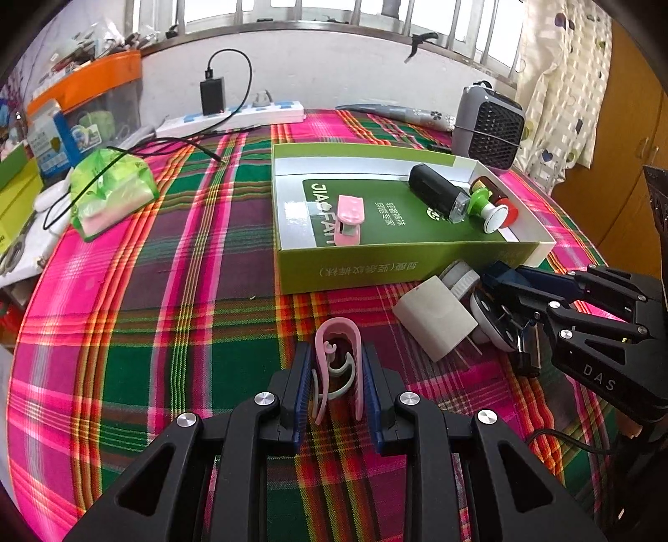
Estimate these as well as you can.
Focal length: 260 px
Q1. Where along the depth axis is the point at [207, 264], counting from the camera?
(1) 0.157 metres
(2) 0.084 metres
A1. 1

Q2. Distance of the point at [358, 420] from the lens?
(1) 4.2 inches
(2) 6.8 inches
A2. 1

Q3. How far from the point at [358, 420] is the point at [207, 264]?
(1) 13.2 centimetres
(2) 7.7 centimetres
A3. 1

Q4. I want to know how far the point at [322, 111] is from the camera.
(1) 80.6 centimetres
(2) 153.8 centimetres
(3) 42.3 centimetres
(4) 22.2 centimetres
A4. 3

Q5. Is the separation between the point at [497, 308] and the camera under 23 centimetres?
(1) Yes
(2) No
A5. 1

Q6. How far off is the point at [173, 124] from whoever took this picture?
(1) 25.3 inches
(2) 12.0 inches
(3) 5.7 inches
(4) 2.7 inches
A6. 2

